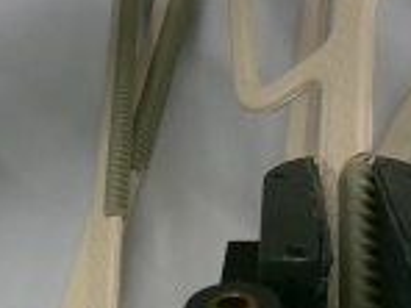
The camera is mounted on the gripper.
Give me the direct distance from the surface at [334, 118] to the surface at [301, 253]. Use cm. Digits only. 3.6
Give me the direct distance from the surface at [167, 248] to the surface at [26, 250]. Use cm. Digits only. 4.7
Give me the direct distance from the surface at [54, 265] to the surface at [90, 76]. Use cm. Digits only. 7.3
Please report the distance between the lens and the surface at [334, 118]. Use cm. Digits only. 10.3
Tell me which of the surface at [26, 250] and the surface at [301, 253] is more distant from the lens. surface at [26, 250]
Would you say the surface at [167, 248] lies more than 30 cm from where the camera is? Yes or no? No.
